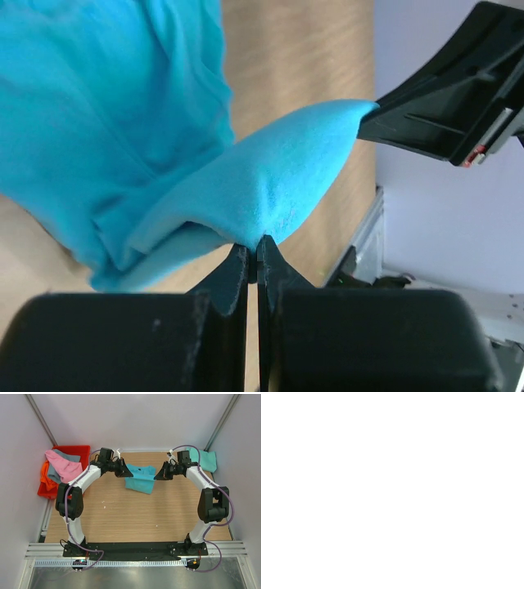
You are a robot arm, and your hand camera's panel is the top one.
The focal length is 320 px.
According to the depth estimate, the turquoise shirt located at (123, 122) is 23.3 centimetres from the camera.
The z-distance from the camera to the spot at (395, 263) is 93.6 centimetres.
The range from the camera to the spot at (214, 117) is 28.8 centimetres.
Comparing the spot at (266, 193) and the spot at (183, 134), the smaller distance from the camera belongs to the spot at (266, 193).
